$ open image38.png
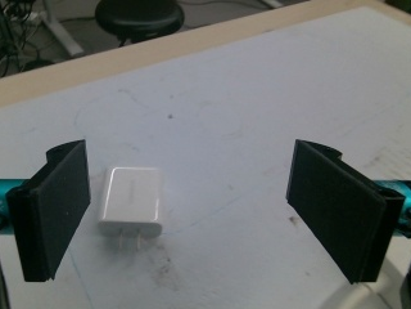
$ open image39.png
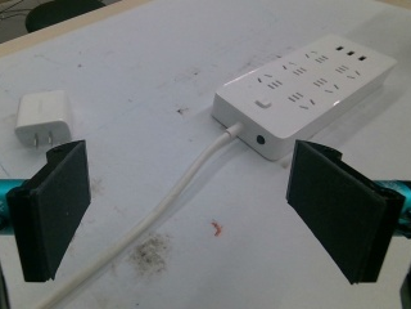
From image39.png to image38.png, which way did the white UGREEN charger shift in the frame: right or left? right
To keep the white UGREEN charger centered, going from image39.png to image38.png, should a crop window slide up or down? down
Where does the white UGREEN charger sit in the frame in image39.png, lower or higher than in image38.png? higher
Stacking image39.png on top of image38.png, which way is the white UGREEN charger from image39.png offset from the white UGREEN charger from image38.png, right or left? left
